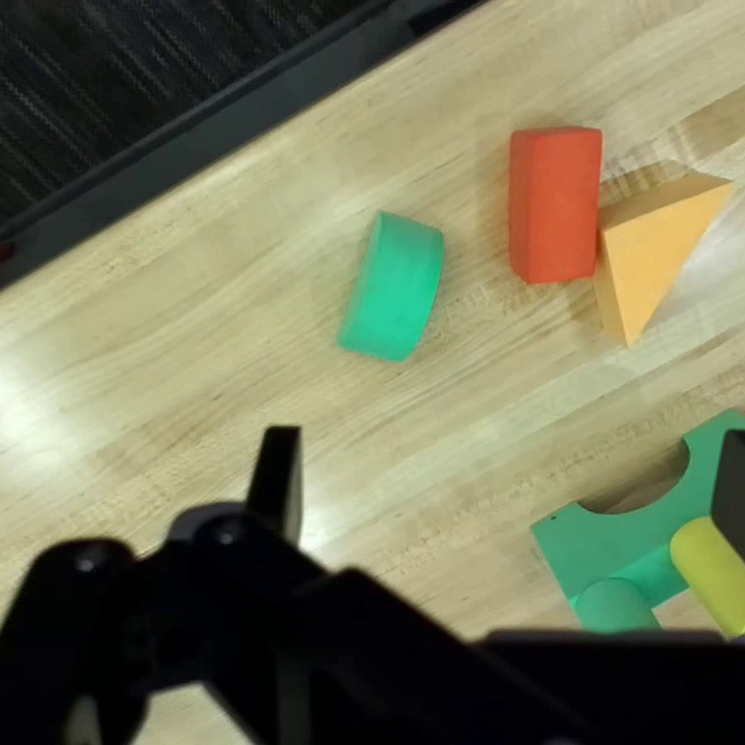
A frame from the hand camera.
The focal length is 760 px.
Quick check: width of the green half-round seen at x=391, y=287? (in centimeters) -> That'd be about 4.2 cm.
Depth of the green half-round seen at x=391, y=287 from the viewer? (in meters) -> Roughly 0.393 m.
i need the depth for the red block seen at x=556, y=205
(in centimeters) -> About 38.4 cm.
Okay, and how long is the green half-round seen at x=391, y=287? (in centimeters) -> Looks like 7.7 cm.
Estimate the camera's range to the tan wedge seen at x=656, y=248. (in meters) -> I'd estimate 0.401 m.
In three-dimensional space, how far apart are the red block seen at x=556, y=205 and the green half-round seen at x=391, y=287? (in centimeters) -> It's about 9.3 cm.
